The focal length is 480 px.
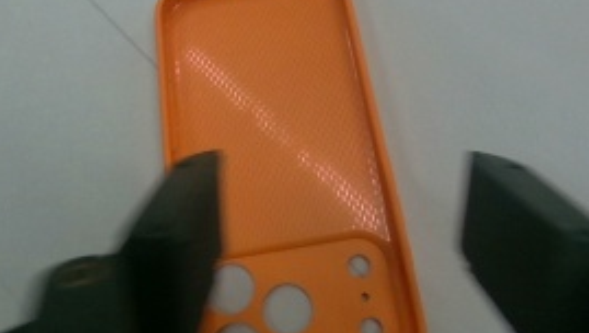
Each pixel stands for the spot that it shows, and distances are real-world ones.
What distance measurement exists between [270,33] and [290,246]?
0.083 metres

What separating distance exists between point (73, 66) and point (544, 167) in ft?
0.592

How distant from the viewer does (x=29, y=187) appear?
175 mm

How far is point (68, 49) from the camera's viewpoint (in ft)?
0.625

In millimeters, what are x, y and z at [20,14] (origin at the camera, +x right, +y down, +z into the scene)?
(-114, -63, 197)

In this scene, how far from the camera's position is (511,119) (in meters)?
0.170

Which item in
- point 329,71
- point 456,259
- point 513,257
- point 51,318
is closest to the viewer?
point 51,318

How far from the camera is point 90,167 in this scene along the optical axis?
0.176m

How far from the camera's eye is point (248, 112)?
0.579 ft

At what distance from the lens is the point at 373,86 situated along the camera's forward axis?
177 mm

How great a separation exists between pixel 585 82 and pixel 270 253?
0.130 m

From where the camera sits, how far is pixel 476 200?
3.77 inches

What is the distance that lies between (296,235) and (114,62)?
0.327 feet

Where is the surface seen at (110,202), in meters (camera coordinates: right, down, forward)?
(-0.066, 0.013, 0.171)

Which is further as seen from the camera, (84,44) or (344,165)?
(84,44)

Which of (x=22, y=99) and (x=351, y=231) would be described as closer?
(x=351, y=231)

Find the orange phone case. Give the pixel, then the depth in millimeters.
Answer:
(274, 121), 175 millimeters

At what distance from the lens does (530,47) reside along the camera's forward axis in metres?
0.177
